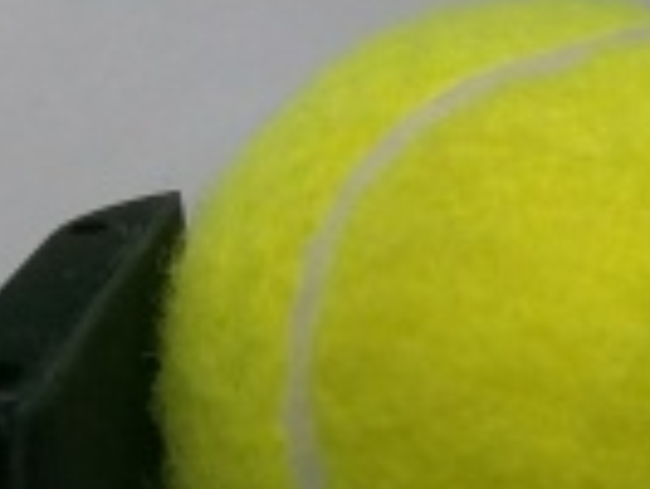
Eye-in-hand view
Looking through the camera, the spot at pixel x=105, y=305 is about 0.087 meters away.
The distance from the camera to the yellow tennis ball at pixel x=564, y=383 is 0.056 meters.
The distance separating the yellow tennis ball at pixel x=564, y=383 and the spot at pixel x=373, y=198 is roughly 0.016 meters.
